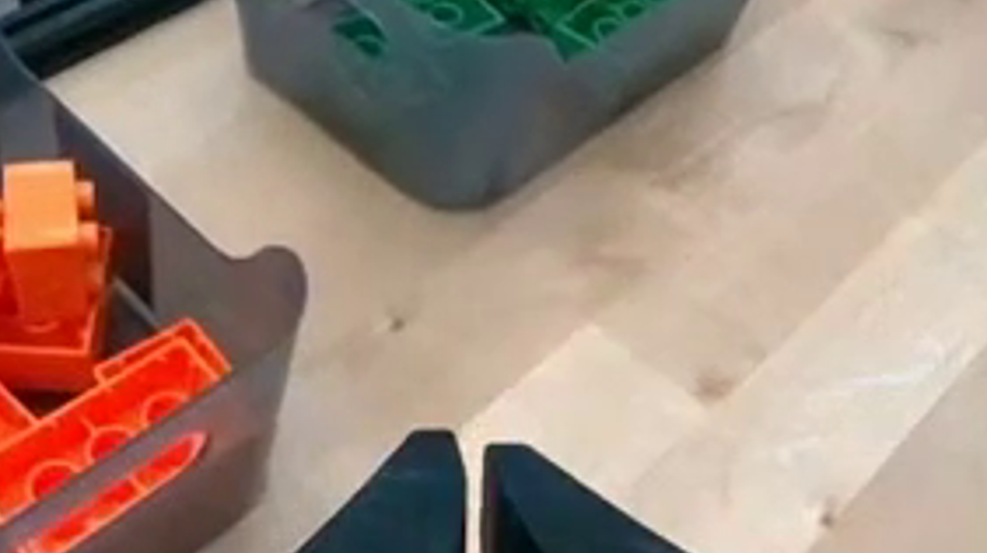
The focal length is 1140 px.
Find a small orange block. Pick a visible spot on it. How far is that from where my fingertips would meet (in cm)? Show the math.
Where the fingertips would meet: at (463, 510), depth ~ 11.0 cm
Small orange block: at (50, 232), depth ~ 30.0 cm
Ahead = object depth - fingertip depth = 30.0 - 11.0 = 19.0 cm
Right of the fingertips ~ -9.2 cm
Down from the fingertips ~ -4.0 cm
Distance = sqrt(ahead**2 + right**2 + down**2) = sqrt(19.0**2 + (-9.2)**2 + (-4.0)**2) = 21.5 cm
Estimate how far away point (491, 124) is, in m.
0.353
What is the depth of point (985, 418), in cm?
34.6
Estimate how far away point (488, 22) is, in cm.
41.2
